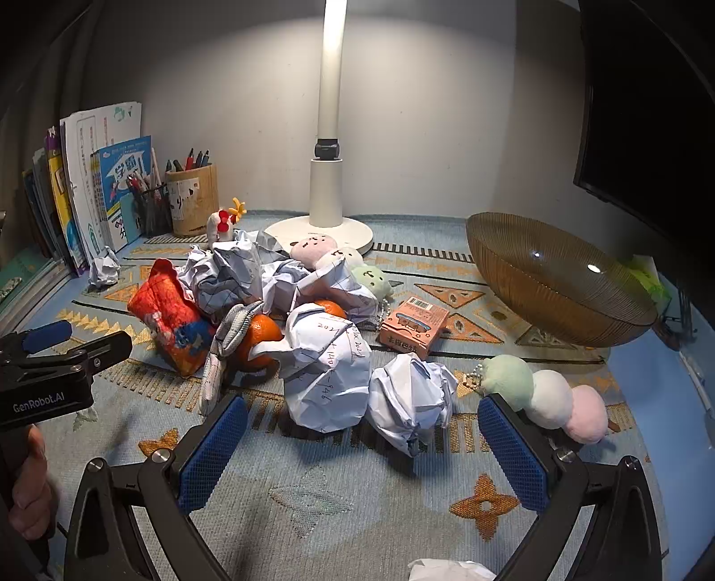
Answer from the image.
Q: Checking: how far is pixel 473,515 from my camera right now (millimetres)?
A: 115 mm
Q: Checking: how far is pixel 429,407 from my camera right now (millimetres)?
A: 130 mm
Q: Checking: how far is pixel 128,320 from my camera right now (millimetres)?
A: 221 mm
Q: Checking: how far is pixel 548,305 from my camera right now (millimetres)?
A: 187 mm
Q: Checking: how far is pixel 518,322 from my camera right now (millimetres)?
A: 261 mm
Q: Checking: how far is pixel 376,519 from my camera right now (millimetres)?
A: 116 mm
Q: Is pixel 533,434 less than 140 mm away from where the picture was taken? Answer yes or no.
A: Yes
